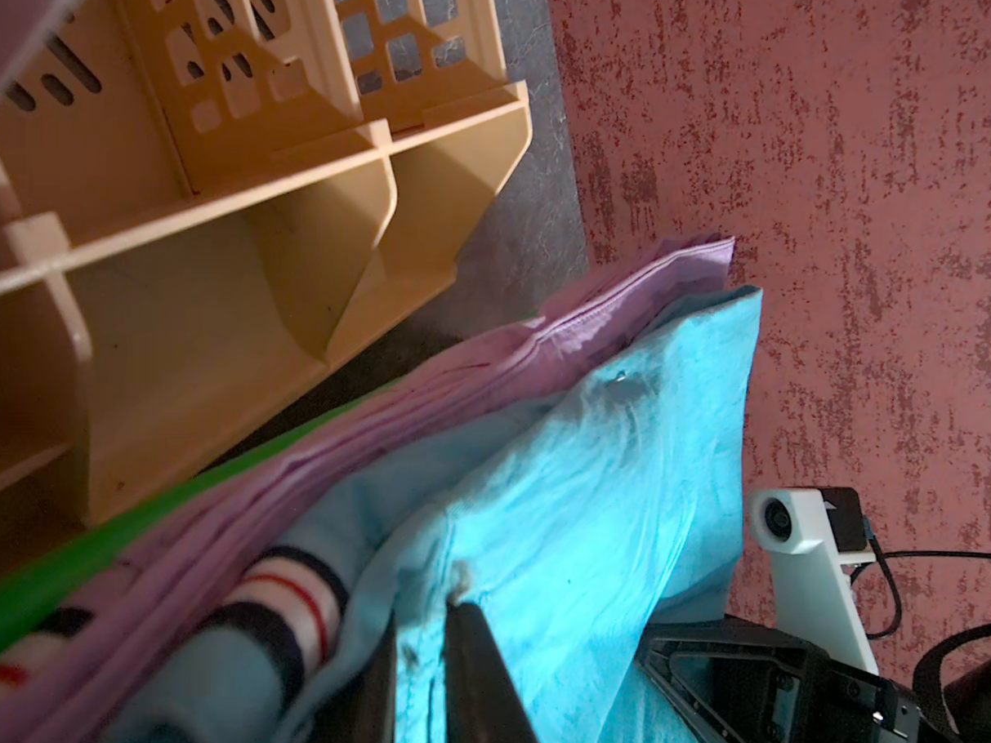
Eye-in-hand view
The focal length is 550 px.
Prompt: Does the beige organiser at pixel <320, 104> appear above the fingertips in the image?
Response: Yes.

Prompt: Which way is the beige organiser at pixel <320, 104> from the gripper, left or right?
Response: The answer is left.

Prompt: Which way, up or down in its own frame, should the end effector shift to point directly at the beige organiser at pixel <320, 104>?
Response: Move the gripper up.

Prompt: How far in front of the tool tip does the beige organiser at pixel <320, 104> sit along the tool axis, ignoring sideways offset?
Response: About 10.3cm.

